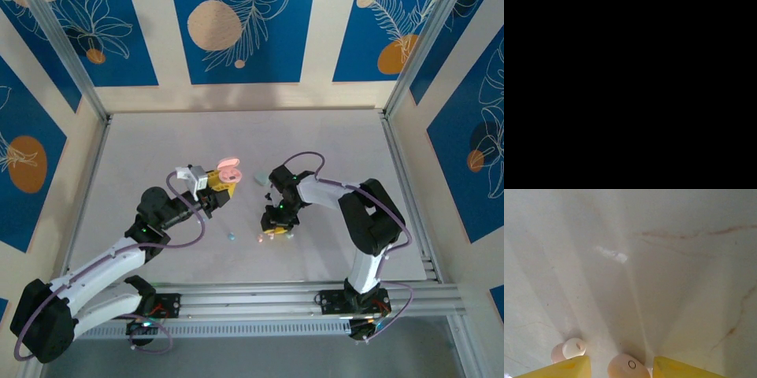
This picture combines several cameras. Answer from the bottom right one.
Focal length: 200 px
Looking at this photo, what's the depth of the pink earbud at column 629, row 376?
A: 7.3 inches
B: 3.4 inches
C: 5.0 inches
B: 3.4 inches

